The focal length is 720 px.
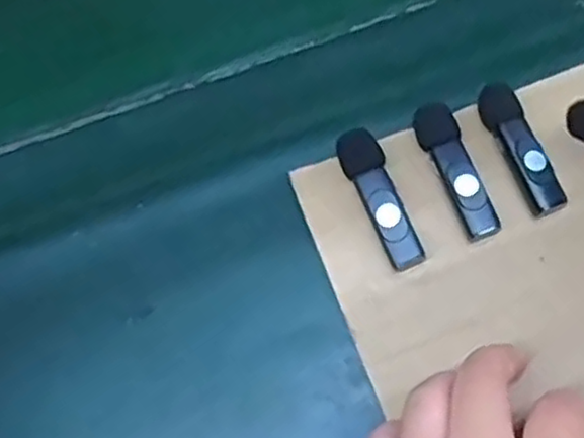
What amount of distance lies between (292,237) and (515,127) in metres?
0.112

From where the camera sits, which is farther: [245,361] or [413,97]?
[413,97]

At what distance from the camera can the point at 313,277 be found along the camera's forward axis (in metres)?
0.317

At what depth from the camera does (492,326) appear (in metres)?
0.302

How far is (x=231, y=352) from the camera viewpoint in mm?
313

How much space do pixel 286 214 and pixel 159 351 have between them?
7.9cm

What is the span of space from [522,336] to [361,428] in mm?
78

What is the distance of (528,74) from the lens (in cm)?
34.0

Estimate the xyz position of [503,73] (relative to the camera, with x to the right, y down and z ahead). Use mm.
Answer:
(103, -71, 341)

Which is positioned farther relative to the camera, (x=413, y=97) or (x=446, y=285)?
(x=413, y=97)

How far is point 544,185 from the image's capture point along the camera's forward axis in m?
0.304

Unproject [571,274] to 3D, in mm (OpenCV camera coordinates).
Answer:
(122, 25, 304)

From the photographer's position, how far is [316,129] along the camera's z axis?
0.342 metres

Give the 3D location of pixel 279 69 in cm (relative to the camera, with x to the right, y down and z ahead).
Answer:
(-0.6, -7.6, 36.6)

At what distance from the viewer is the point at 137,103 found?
368 millimetres

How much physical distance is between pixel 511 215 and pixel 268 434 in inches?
5.51

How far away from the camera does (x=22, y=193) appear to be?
0.351 meters

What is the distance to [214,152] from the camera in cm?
34.4

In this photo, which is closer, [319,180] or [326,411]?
[326,411]

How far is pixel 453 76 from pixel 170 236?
15.4cm

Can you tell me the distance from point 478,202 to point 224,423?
0.459ft
